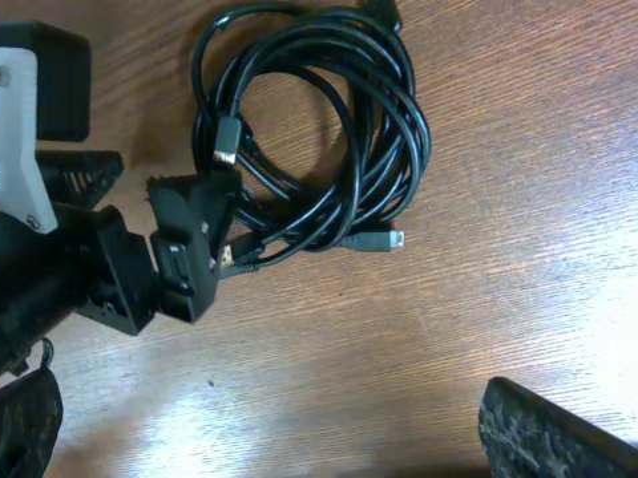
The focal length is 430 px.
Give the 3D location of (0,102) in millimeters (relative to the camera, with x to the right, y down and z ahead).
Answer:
(-115, -49, 143)

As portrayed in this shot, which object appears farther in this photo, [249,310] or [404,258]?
[249,310]

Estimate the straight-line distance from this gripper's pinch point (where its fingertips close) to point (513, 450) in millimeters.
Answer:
49

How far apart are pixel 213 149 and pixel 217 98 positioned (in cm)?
2.9

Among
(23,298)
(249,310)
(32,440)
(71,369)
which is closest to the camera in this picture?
(32,440)

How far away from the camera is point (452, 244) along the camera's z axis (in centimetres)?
25.8

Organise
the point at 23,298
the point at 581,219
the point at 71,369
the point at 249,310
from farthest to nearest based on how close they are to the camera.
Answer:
the point at 71,369
the point at 249,310
the point at 581,219
the point at 23,298

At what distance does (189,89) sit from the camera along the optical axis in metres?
0.27

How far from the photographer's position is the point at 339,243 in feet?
0.87

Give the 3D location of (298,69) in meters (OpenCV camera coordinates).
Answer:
(-0.012, -0.096, 0.243)

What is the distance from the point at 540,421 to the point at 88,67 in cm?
19.5

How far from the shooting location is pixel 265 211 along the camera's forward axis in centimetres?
27.7

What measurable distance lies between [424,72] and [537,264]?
0.403 ft

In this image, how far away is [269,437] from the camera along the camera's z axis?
318 millimetres

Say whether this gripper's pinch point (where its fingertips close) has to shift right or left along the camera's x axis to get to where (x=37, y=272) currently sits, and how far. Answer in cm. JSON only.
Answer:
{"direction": "left", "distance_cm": 10.3}

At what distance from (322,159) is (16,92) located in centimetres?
16.3

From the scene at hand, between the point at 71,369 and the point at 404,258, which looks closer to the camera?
the point at 404,258

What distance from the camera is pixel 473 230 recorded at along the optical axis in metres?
0.25

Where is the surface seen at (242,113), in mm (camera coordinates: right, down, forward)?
(-48, -78, 265)

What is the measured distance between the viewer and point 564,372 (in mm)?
262

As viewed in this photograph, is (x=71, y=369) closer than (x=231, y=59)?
No

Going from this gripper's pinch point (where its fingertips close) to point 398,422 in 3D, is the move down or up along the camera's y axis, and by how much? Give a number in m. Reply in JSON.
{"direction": "down", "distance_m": 0.088}

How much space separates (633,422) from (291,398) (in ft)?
0.66

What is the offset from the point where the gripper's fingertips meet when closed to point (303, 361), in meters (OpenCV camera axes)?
(-0.001, 0.050, 0.202)

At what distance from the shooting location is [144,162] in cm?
28.8

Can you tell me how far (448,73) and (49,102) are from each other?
0.19 m

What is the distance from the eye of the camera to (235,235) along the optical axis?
284 mm
